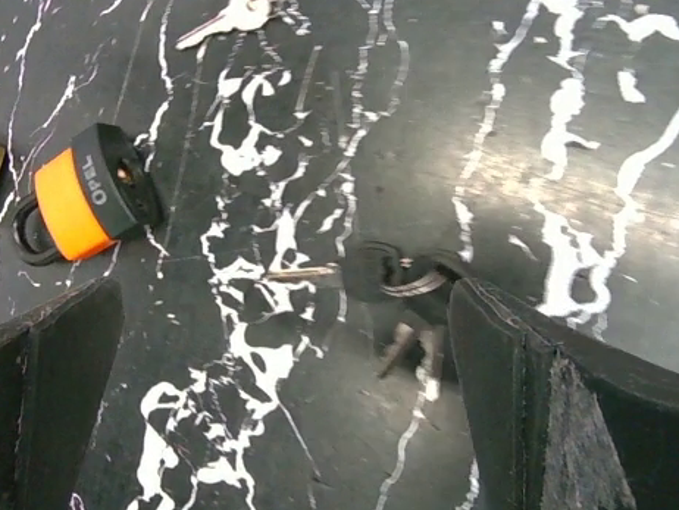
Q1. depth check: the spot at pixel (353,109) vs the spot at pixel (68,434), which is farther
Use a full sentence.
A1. Ranking the spot at pixel (353,109) and the spot at pixel (68,434) by depth, the farther comes out as the spot at pixel (353,109).

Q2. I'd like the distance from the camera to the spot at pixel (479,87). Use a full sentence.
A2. The spot at pixel (479,87) is at a depth of 205 millimeters.

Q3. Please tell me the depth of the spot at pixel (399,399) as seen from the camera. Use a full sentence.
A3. The spot at pixel (399,399) has a depth from the camera of 217 millimeters.

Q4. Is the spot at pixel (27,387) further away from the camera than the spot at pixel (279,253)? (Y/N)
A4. N.

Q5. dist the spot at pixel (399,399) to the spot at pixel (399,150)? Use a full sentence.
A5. The straight-line distance between the spot at pixel (399,399) and the spot at pixel (399,150) is 92 millimeters.

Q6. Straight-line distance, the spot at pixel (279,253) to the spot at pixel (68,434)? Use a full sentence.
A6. The Euclidean distance from the spot at pixel (279,253) to the spot at pixel (68,434) measures 124 millimeters.

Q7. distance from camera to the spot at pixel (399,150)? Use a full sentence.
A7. Looking through the camera, the spot at pixel (399,150) is about 213 millimeters away.

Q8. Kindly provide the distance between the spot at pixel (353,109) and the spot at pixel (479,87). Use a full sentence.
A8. The direct distance between the spot at pixel (353,109) and the spot at pixel (479,87) works out to 47 millimeters.

